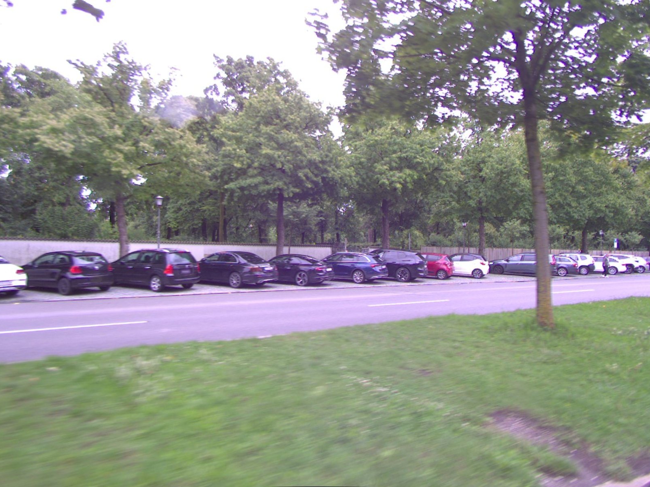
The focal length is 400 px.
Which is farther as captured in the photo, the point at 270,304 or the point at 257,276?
the point at 257,276

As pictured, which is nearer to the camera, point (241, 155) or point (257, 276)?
point (257, 276)

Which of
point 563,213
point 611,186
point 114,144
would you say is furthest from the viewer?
point 611,186

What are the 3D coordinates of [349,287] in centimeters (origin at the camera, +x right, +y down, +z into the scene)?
(101, 179, 1674)

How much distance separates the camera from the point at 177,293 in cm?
1445

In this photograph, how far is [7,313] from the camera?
30.1ft

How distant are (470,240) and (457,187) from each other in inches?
730

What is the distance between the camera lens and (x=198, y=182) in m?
19.3

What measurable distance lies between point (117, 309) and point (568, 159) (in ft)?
34.1

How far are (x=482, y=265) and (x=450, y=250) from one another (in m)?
21.6

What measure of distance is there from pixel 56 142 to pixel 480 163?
86.4 ft

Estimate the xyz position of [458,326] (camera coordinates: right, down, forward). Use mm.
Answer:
(2231, 1328, 6711)

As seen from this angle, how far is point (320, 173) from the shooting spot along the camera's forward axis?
65.8 feet

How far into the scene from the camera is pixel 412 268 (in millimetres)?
21253

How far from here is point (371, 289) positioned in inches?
621

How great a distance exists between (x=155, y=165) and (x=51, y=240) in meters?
12.8

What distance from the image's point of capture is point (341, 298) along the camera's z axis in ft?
41.7

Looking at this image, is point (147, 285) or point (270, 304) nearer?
point (270, 304)

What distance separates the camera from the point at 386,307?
10530mm

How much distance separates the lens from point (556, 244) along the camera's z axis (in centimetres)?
5938

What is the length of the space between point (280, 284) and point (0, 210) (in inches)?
853

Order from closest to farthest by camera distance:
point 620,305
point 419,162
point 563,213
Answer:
point 620,305 < point 419,162 < point 563,213

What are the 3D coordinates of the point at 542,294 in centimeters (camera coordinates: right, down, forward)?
(333, 76, 617)
